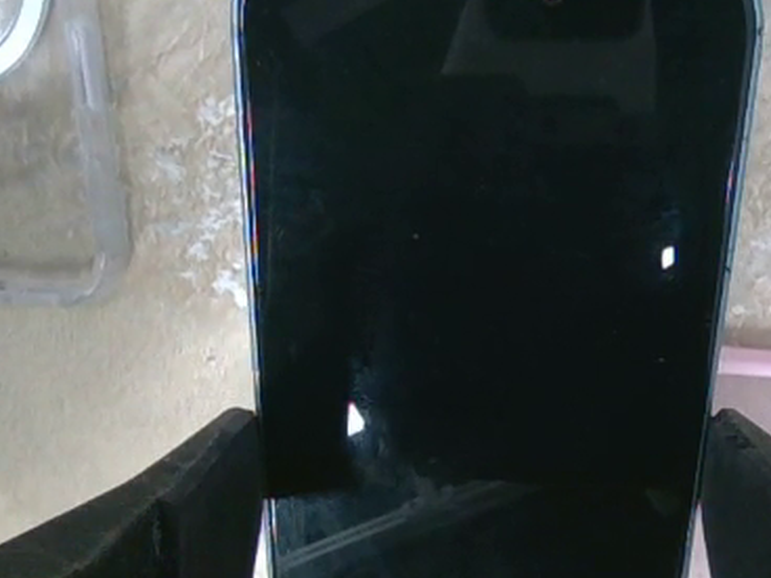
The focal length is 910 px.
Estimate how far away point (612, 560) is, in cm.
14.6
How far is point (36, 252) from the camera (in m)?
0.21
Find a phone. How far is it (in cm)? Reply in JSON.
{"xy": [499, 74], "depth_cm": 12.0}
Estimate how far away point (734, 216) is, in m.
0.13
